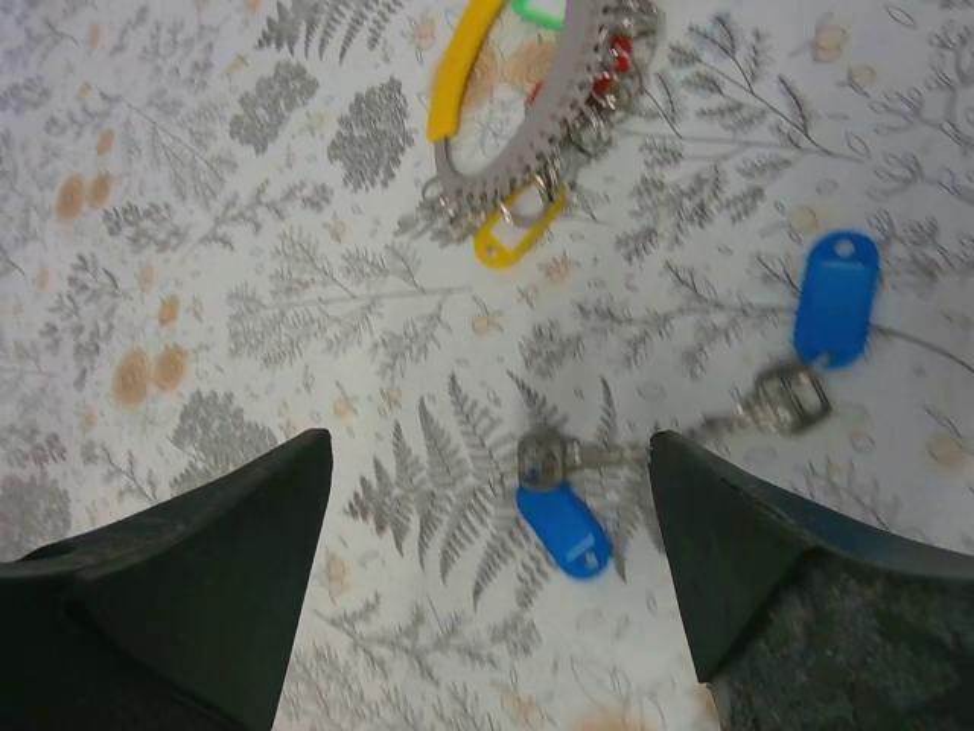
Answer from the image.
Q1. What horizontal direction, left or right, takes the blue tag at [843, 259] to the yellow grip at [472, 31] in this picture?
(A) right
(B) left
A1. B

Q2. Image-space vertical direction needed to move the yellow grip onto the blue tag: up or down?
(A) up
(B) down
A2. B

